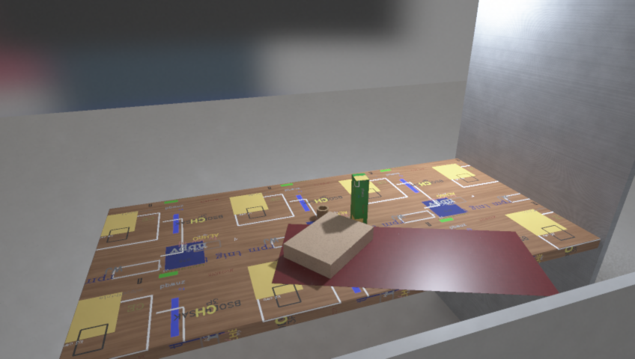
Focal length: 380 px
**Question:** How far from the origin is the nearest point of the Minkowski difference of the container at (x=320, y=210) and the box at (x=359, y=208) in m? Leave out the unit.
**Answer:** 0.062

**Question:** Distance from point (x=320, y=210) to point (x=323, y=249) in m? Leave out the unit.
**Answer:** 0.198

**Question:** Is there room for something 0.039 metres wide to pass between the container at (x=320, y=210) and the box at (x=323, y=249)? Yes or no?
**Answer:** no

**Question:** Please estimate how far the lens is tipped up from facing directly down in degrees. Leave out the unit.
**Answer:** 65

